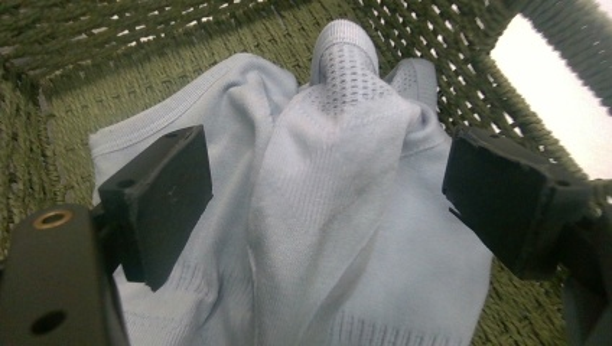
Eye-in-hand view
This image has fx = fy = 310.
Question: Estimate how far from the lens the cloth seen at (325, 216) is. Use mm. Tell me briefly. Don't guess: give 'none' if it isn't shown.
Answer: Close to 114 millimeters.

Question: What depth would a depth sensor at the camera report for point (33, 92) (mm)? Tell me briefly.
Answer: It's about 219 millimeters away.

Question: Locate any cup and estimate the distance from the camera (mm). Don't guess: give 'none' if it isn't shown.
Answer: none

